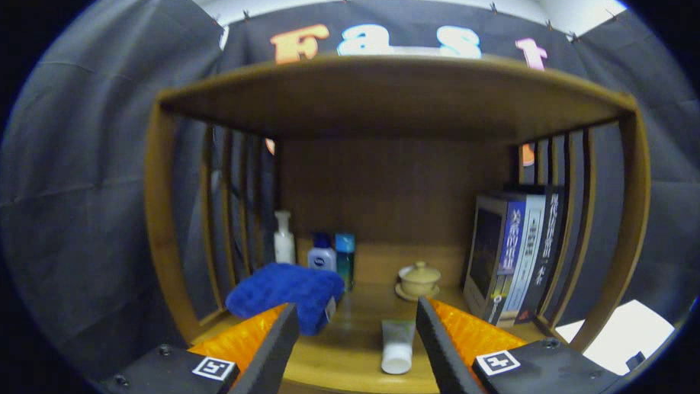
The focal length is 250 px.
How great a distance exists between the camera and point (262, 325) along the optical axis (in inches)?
4.40

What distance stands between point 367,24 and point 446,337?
1.28 meters

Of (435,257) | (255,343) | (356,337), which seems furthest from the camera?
(435,257)

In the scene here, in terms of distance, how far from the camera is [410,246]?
0.57 metres

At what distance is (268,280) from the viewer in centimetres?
43.6

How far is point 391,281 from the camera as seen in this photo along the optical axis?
592 millimetres

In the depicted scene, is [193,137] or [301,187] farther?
[193,137]

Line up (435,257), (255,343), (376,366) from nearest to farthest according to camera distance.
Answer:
(255,343) < (376,366) < (435,257)

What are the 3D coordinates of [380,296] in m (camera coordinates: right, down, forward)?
(0.071, 0.269, 0.541)

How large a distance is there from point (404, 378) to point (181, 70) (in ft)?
4.42

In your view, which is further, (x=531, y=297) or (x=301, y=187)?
(x=301, y=187)

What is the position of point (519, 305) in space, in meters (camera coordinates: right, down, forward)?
(0.327, 0.237, 0.356)

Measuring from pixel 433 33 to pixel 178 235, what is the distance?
1.47 m

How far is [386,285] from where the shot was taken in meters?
0.59

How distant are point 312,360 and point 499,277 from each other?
365mm

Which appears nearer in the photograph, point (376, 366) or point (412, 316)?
point (376, 366)

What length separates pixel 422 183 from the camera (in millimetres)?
552

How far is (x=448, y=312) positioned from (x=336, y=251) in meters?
0.45

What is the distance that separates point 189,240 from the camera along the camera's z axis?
82.4 cm

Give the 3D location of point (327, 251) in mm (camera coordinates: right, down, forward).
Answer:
(-51, 140, 552)

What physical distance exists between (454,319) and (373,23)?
1284mm

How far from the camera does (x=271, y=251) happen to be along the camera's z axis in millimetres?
588

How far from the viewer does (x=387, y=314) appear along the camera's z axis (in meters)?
0.47
